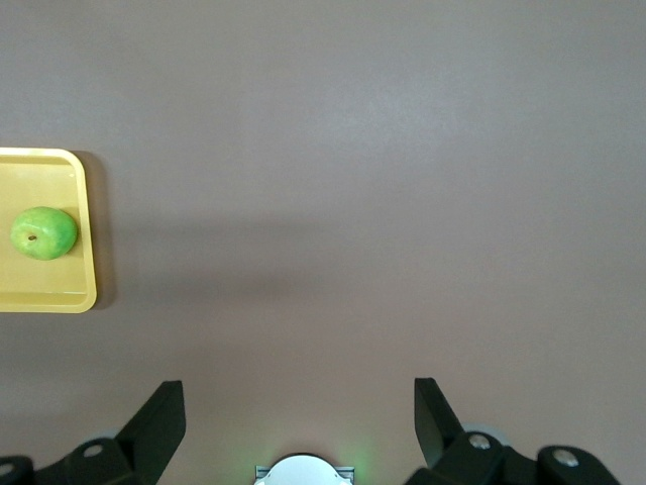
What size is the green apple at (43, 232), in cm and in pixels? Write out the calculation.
Actual size ≈ 8.1 cm
Edge pixels: (37, 259), (50, 207)
Apparent size = sqrt((50 - 37)^2 + (259 - 207)^2) = 54 px
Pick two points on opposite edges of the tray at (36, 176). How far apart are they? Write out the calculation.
Actual size ≈ 26.4 cm
Edge pixels: (48, 149), (48, 311)
Apparent size = 311 - 149 = 162 px
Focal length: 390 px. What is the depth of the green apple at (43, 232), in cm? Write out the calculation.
Depth = focal length * actual size / apparent size = 390 * 8.1 / 54 = 58.5 cm
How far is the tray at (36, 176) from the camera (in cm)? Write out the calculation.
Depth = focal length * actual size / apparent size = 390 * 26.4 / 162 = 63.6 cm
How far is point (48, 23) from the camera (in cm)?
57.5
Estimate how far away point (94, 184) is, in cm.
62.6
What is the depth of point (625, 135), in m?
0.608
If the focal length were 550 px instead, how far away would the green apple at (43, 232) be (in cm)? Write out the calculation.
Depth = focal length * actual size / apparent size = 550 * 8.1 / 54 = 82.5 cm
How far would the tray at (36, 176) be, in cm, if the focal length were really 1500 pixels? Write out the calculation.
Depth = focal length * actual size / apparent size = 1500 * 26.4 / 162 = 244.4 cm
